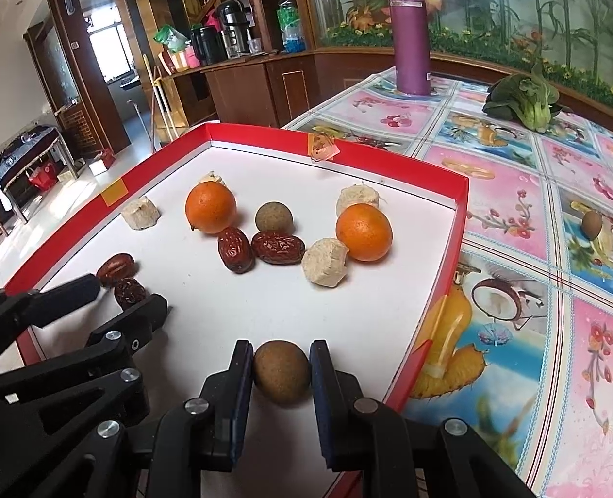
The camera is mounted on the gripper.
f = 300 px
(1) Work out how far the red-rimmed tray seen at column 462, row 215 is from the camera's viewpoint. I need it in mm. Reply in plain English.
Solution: It's about 161 millimeters away.
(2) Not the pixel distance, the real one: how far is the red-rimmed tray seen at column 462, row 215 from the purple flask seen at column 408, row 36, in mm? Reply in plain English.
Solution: Looks like 403 millimeters.
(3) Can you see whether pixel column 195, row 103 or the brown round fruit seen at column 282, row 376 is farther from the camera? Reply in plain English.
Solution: Pixel column 195, row 103 is further away.
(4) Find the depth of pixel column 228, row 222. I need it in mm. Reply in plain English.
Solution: Maybe 186 millimeters.
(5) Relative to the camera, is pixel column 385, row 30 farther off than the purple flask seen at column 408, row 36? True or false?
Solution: True
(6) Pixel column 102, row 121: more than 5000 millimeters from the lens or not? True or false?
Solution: False
